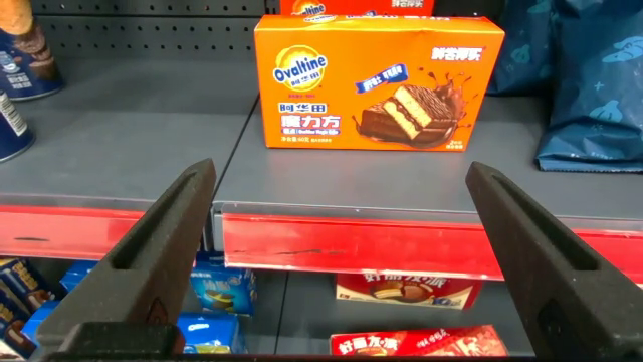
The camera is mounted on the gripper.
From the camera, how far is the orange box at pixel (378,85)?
about 0.263 metres
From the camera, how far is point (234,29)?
about 0.436 metres
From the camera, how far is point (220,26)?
about 0.435 metres
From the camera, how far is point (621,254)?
about 0.233 metres
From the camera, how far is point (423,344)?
about 0.475 metres
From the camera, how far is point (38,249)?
about 0.253 metres
